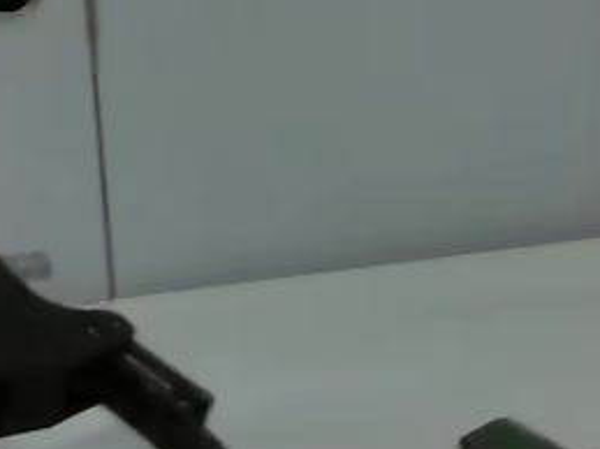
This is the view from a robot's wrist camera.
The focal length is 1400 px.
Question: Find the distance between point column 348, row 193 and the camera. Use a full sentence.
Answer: Measured from the camera, point column 348, row 193 is 35.2 inches away.

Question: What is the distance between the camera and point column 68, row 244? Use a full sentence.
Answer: Point column 68, row 244 is at a depth of 33.1 inches.

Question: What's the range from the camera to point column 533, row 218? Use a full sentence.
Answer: Looking through the camera, point column 533, row 218 is about 37.2 inches away.

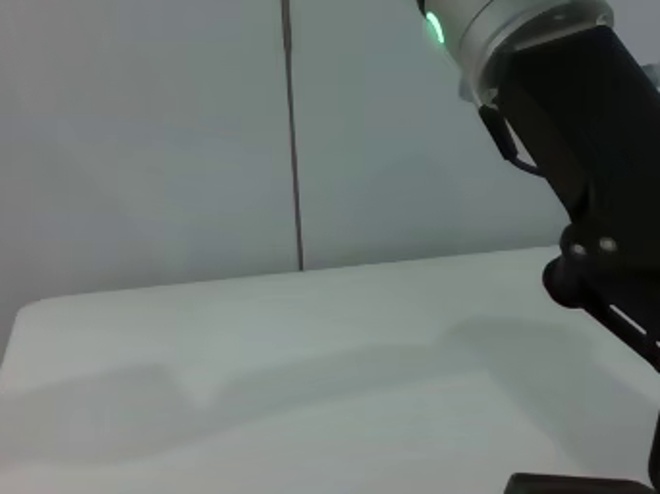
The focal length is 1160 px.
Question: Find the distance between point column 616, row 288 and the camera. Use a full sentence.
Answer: Measured from the camera, point column 616, row 288 is 14.6 inches away.

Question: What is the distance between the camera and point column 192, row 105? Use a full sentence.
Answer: Point column 192, row 105 is at a depth of 31.3 inches.

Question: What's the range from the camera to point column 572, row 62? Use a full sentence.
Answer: Looking through the camera, point column 572, row 62 is about 16.0 inches away.

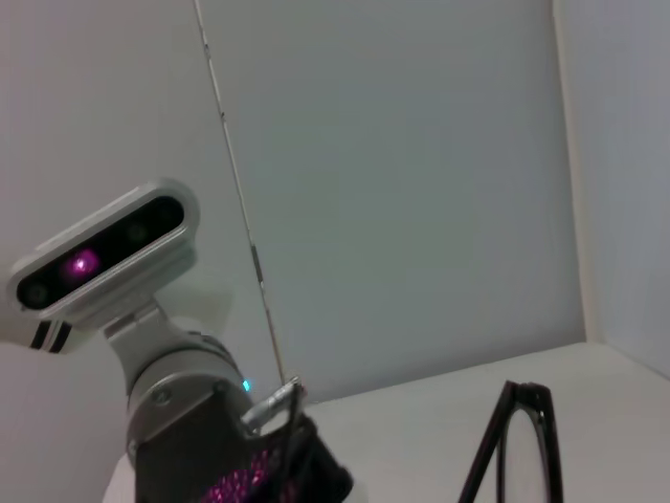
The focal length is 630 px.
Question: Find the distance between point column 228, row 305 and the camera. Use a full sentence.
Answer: Measured from the camera, point column 228, row 305 is 27.9 inches away.

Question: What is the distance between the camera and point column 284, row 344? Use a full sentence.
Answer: Point column 284, row 344 is at a depth of 29.1 inches.

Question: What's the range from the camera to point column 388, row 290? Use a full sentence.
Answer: Looking through the camera, point column 388, row 290 is about 29.6 inches away.

